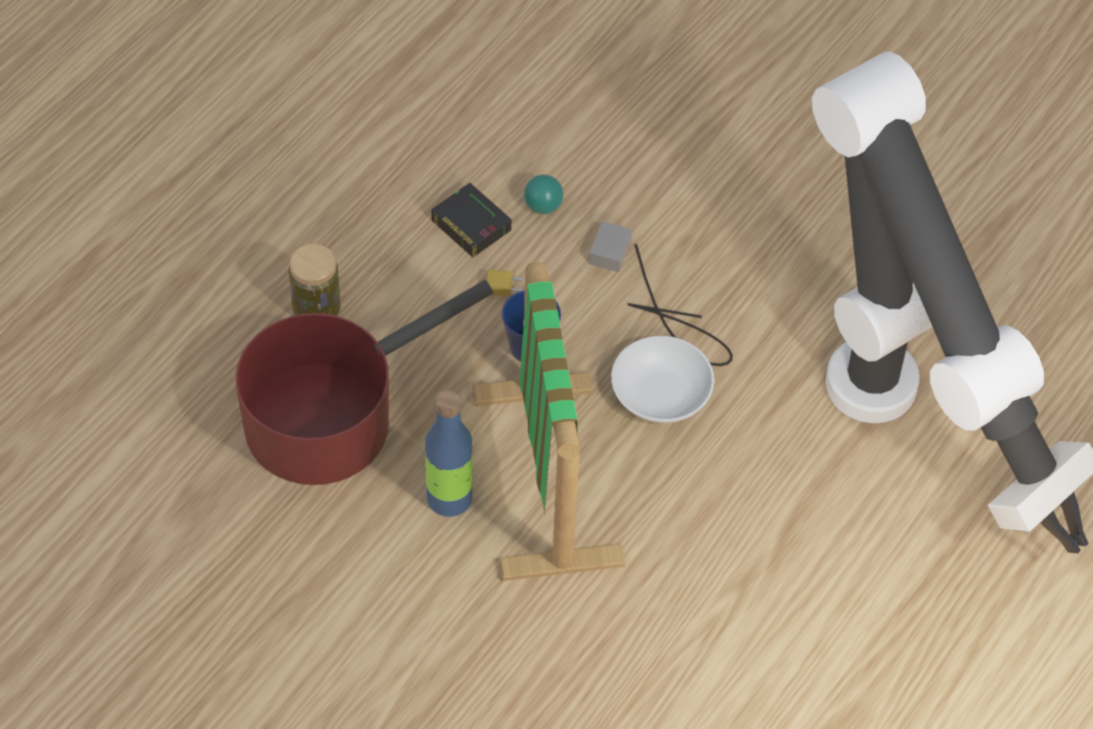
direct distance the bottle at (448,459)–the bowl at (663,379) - 0.38 metres.
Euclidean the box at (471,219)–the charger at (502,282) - 0.11 metres.
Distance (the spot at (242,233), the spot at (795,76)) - 0.85 metres.
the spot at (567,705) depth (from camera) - 3.34 metres.
